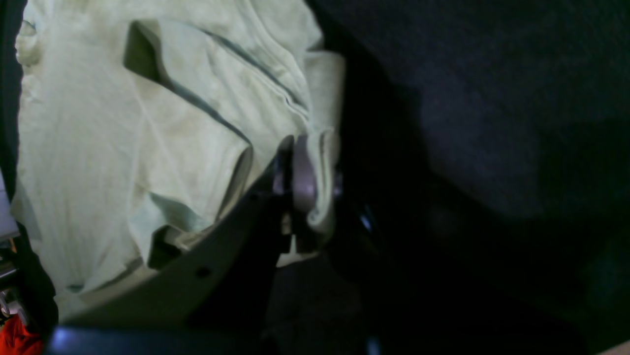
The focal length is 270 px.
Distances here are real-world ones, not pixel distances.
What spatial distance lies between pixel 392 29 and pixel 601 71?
68 mm

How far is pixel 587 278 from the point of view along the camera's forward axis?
0.096 metres

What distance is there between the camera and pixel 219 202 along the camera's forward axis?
0.159 meters

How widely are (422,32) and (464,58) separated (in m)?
0.019

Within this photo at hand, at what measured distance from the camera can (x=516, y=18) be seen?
0.288 ft

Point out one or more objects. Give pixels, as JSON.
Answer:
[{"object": "T-shirt", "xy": [99, 148]}]

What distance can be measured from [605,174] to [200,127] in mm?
179

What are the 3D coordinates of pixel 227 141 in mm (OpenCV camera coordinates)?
(-49, -20, 149)

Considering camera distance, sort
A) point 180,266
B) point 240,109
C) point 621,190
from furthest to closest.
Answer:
1. point 240,109
2. point 621,190
3. point 180,266

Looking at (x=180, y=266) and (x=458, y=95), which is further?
(x=458, y=95)

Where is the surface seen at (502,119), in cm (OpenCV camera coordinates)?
(6.7, -2.1, 9.7)

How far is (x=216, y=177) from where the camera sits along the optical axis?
0.156 metres

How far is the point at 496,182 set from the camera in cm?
10.2

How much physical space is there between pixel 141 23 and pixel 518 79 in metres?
0.202

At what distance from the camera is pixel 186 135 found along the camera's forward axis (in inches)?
6.45

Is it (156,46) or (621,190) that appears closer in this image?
(621,190)

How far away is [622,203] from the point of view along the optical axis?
86 mm

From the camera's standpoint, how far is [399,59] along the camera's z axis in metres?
0.109
